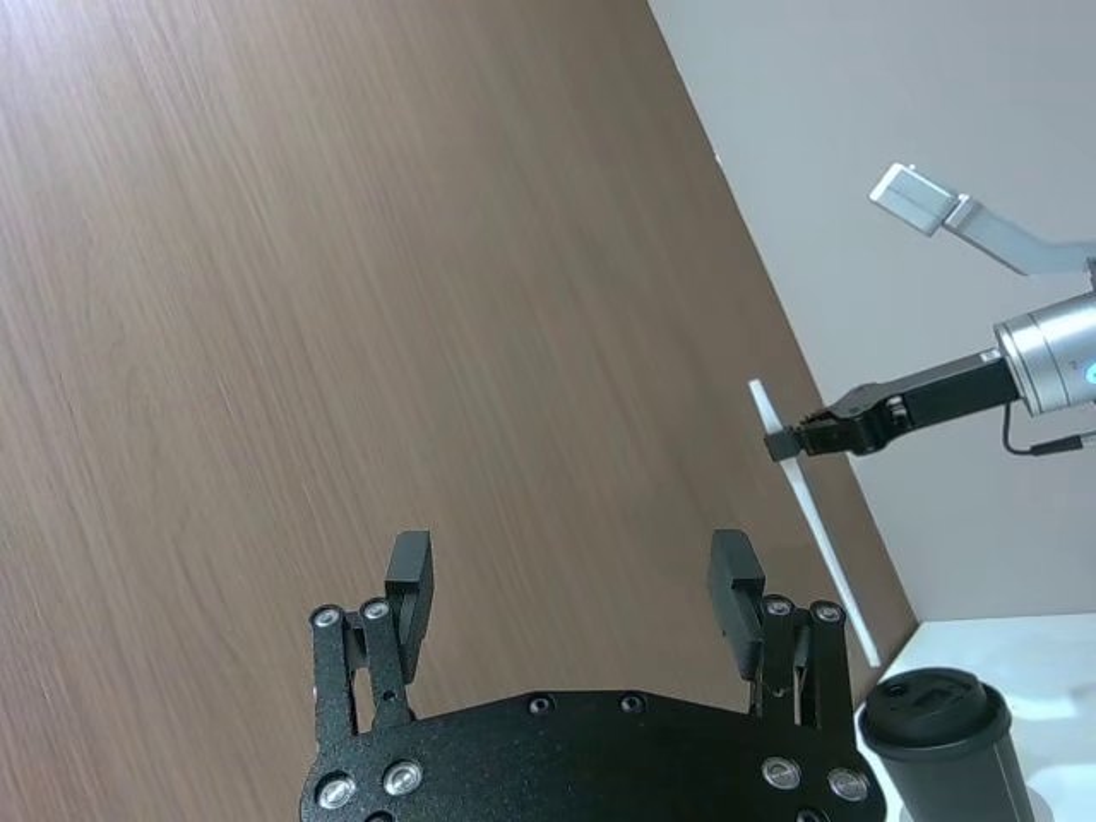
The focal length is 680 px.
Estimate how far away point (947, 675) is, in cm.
43.3
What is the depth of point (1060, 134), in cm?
56.5
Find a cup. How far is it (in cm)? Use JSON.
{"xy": [942, 754], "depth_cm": 39.7}
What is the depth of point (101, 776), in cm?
29.7
